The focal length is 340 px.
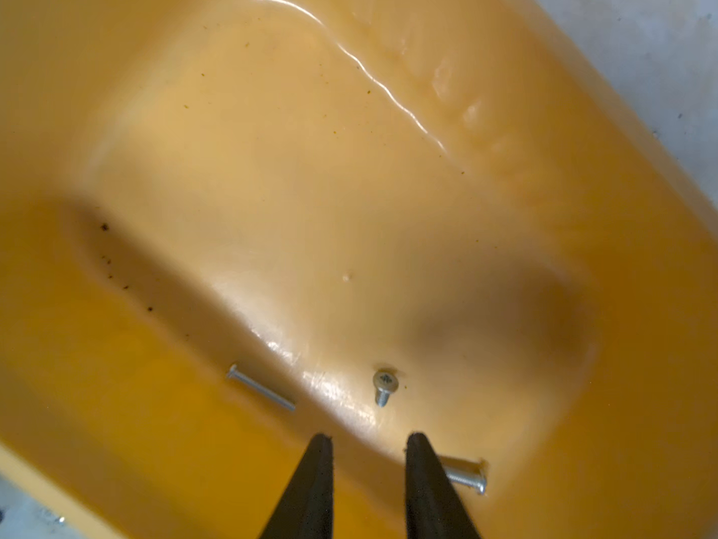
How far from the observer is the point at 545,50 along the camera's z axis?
0.289 feet

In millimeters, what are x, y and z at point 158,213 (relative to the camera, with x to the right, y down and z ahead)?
(-84, -22, 139)

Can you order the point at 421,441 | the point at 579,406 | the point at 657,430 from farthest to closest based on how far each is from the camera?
the point at 579,406
the point at 657,430
the point at 421,441

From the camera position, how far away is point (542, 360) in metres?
0.160

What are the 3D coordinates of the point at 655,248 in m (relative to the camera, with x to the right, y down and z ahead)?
(0.097, -0.007, 0.113)

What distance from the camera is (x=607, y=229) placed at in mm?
123

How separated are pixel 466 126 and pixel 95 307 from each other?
0.154m

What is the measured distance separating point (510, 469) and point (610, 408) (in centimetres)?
5.0

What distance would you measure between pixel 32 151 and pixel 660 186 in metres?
0.192

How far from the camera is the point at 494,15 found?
0.293 ft

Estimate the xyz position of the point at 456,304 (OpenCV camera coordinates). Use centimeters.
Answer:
(4.3, 1.4, 15.4)

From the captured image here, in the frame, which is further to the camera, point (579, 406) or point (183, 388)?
point (579, 406)

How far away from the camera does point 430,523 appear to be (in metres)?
0.066

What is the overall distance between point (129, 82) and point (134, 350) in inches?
3.68

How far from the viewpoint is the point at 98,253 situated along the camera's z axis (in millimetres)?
134

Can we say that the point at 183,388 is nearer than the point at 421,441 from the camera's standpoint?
No

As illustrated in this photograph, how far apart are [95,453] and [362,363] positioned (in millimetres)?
96

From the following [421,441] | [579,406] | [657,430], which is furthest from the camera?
[579,406]

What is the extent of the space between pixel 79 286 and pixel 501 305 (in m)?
0.171

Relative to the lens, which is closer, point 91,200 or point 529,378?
point 91,200

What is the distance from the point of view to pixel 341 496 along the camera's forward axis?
0.151 metres

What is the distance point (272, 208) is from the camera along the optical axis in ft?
0.470

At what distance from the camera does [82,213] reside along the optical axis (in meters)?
0.131
